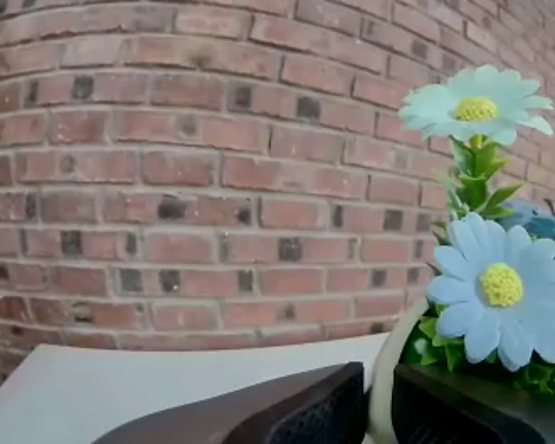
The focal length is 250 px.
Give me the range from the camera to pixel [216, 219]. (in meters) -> Roughly 0.417 meters
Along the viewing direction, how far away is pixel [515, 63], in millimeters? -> Roughly 416 millimeters
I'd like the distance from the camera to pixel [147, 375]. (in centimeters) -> Roughly 35.4 centimeters
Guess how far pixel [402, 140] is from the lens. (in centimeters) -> Roughly 42.6 centimeters
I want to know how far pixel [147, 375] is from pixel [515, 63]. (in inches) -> Roughly 40.5 inches
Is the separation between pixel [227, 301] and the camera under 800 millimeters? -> Yes
